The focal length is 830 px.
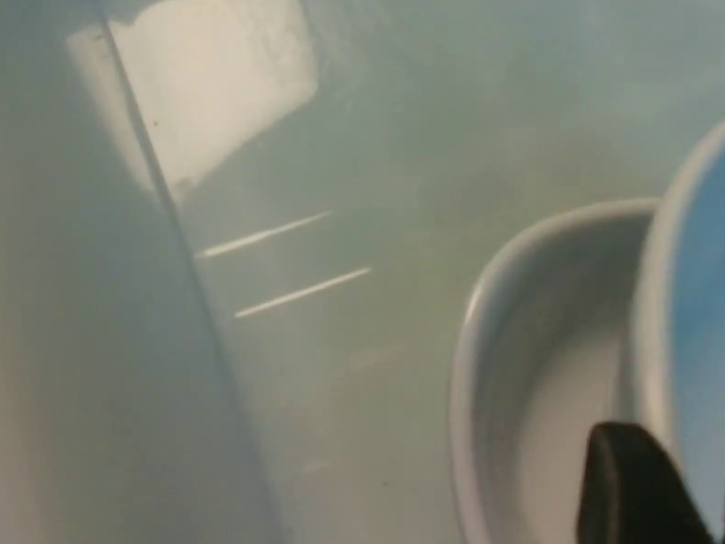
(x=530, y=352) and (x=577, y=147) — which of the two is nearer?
(x=530, y=352)

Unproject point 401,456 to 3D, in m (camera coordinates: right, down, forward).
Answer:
(0.010, 0.046, 0.207)

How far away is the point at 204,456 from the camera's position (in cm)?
20.4

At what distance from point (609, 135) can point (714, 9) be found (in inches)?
2.22

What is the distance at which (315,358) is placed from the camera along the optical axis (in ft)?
0.697

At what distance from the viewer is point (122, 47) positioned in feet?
0.770

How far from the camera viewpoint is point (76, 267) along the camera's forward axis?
216mm

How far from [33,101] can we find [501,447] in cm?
15.3

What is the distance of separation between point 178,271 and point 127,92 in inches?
2.11

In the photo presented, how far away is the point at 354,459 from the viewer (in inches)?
8.10

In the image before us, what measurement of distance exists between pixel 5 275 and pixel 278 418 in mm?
78

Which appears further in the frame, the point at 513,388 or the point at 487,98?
the point at 487,98

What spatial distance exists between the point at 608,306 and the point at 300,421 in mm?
81

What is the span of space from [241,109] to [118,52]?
1.49 inches

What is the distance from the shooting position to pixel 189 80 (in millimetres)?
233

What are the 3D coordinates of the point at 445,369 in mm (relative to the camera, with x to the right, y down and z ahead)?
(21, 25, 213)

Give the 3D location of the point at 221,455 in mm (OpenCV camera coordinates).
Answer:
(-34, 44, 204)

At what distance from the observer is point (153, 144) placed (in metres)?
0.227

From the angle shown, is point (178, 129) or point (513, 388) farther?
point (178, 129)

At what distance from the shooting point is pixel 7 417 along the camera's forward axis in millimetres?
204

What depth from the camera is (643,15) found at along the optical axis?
24.8 cm
